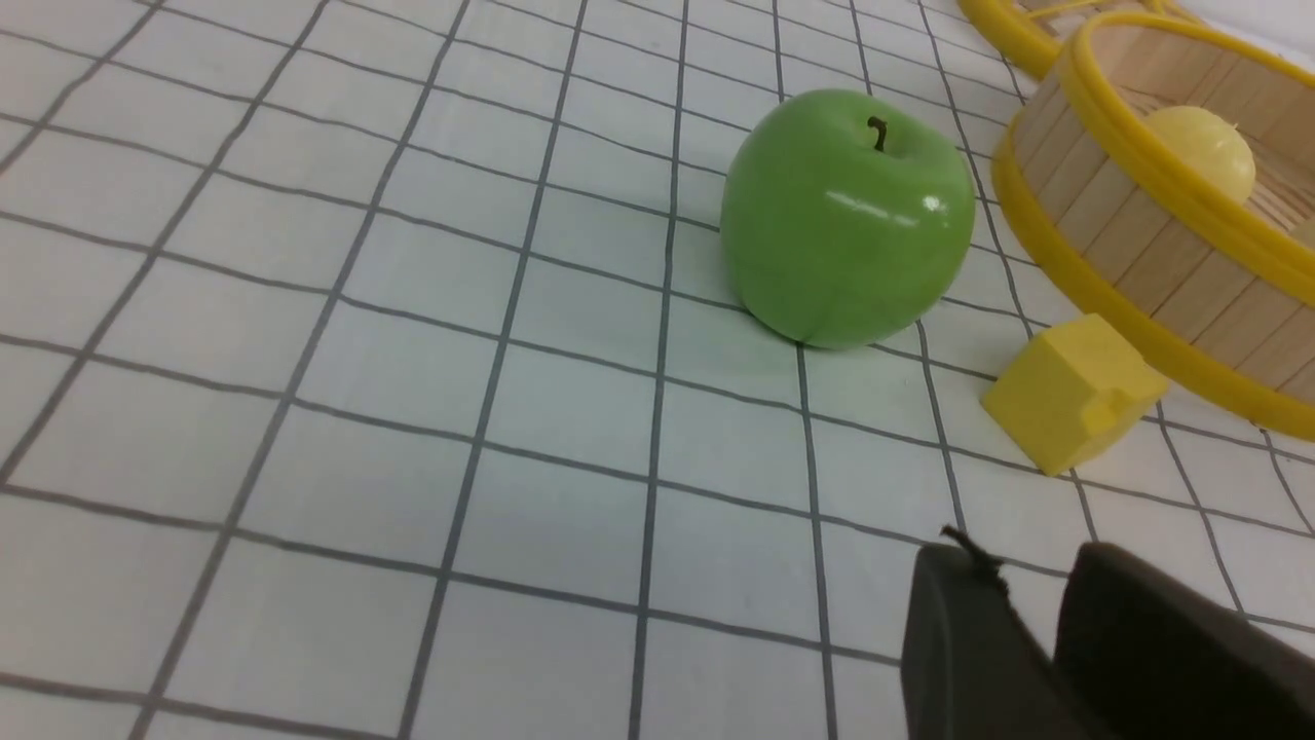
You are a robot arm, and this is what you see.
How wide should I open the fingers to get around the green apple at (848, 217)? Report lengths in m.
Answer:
approximately 0.077 metres
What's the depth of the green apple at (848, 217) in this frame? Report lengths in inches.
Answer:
approximately 10.4 inches
